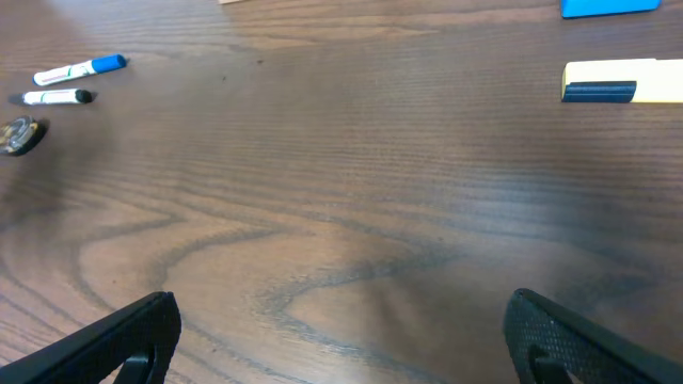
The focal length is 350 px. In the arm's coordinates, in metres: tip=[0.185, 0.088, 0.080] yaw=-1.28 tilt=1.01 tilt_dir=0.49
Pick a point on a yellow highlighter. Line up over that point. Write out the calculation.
Yellow highlighter: at (638, 80)
Spot straight below the gripper: (395, 355)
Offset right in the image ≈ 0.146 m
Offset up in the image ≈ 0.129 m
Image right, in the arm's axes = (cos(yaw), sin(yaw)) = (cos(-1.28), sin(-1.28)) = (0.287, -0.958)
Image up, in the arm's axes = (-sin(yaw), cos(yaw)) = (0.958, 0.287)
Move = offset right × image right + offset up × image up = 0.146 × (0.287, -0.958) + 0.129 × (0.958, 0.287) = (0.165, -0.103) m
Target = tip + move = (0.185, 0.088) + (0.165, -0.103) = (0.350, -0.015) m
Length of the move = √(0.165² + (-0.103)²) = 0.195 m
Already lined up (within 0.02 m)? 0.195 ≥ 0.02, so no
